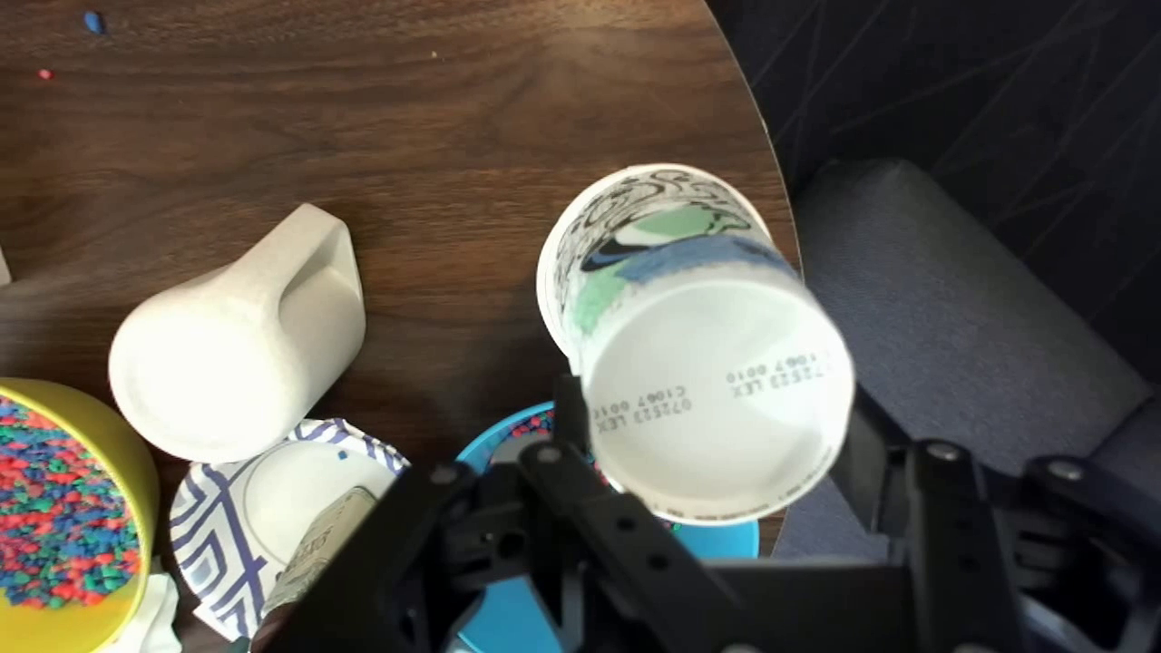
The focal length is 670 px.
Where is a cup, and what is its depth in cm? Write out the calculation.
Location: (695, 334)
Edge pixels: (582, 383), (813, 298)
Apparent size = √((813 - 582)² + (383 - 298)²) = 246 px
Physical size ≈ 5.5 cm
Distance from the camera = focal length · physical size / apparent size = 670 · 5.5 / 246 = 15.0 cm
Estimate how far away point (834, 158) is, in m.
1.424
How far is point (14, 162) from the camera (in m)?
0.339
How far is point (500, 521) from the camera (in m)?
0.114
